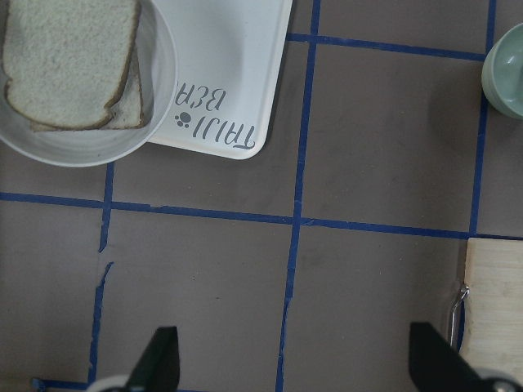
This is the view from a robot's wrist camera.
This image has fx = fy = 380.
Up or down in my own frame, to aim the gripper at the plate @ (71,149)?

Up

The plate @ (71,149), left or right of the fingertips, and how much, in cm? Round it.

Left 21 centimetres

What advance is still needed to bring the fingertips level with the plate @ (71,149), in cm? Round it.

25 centimetres

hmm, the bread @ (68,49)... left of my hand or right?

Left

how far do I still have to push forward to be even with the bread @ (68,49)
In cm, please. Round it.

22 centimetres

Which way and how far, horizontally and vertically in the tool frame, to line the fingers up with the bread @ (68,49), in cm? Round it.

Left 20 centimetres and up 17 centimetres

